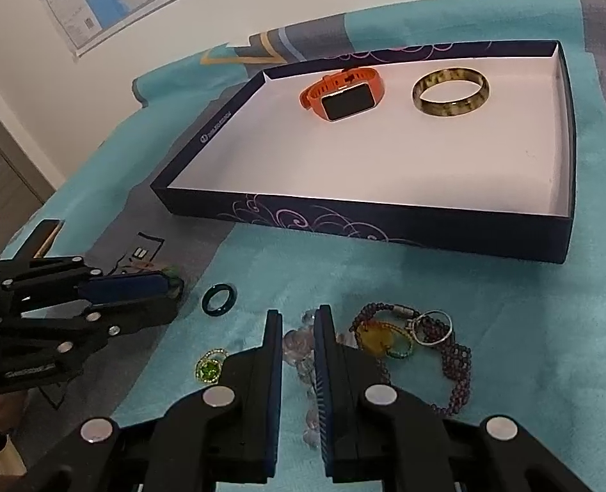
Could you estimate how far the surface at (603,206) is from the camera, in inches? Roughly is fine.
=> 6
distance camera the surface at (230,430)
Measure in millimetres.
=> 75
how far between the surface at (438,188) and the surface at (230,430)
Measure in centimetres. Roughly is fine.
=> 19
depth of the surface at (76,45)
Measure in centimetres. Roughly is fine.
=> 64
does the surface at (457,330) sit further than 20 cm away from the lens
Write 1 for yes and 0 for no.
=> 0
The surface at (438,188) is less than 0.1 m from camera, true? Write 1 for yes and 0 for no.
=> 0
